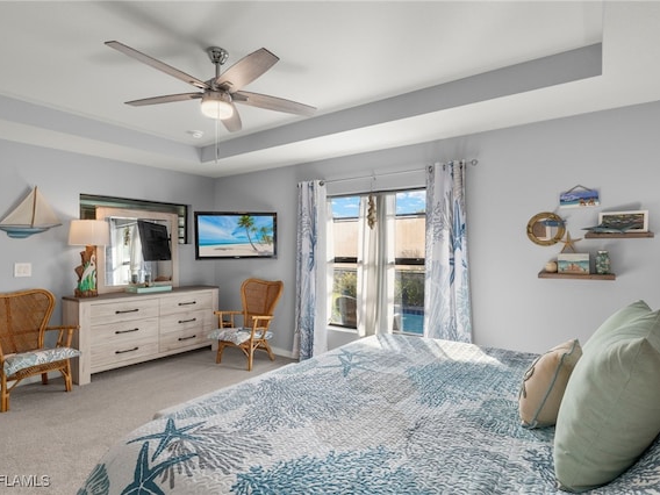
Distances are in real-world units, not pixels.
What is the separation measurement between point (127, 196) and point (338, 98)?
3110 mm

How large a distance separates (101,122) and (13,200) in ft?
3.87

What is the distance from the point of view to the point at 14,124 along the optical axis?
11.3ft

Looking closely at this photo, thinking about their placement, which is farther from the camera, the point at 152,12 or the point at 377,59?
the point at 377,59

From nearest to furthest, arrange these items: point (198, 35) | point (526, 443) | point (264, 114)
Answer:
1. point (526, 443)
2. point (198, 35)
3. point (264, 114)

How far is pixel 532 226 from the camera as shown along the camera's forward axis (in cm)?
326

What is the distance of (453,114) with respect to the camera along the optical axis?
122 inches

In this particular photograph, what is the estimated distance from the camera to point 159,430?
4.71 ft

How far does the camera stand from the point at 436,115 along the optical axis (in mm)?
3134

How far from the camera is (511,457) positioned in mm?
1198

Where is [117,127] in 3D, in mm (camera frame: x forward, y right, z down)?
(4102, -2228, -1266)

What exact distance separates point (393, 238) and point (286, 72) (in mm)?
2103

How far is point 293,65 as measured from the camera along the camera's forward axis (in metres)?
2.74

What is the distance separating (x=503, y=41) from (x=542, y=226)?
1.57 meters

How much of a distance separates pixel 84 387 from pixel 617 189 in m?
5.12

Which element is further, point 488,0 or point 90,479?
point 488,0

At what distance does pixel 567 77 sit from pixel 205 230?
421 centimetres

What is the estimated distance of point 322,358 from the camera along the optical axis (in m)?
2.33

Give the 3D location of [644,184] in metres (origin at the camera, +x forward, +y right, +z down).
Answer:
(2.80, 2.35, -0.47)

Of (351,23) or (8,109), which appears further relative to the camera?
(8,109)

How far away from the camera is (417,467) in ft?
3.79

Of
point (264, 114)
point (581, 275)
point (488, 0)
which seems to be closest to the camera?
point (488, 0)

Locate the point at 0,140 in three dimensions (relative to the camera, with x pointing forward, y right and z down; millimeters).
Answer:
(3874, -3240, -1059)
